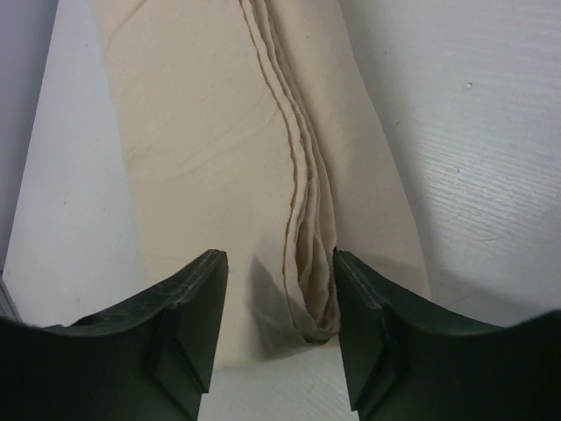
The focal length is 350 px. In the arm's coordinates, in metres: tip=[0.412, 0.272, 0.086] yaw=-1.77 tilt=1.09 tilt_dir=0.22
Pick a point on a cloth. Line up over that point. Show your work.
Cloth: at (258, 157)
Where the gripper would land: (309, 250)
Error right in the picture: about -0.038 m
Error up in the picture: about 0.052 m
Picture right, in the arm's axes = (cos(yaw), sin(yaw)) = (cos(-1.77), sin(-1.77)) = (-0.198, -0.980)
Picture up, in the arm's axes = (-sin(yaw), cos(yaw)) = (0.980, -0.198)
Move = error right * picture right + error up * picture up = -0.038 * (-0.198, -0.980) + 0.052 * (0.980, -0.198) = (0.058, 0.027) m
New position = tip + move = (0.412, 0.272) + (0.058, 0.027) = (0.470, 0.299) m
Length of the move = sqrt(0.058^2 + 0.027^2) = 0.064 m
Lined up already (within 0.02 m)? 0.064 >= 0.02, so no
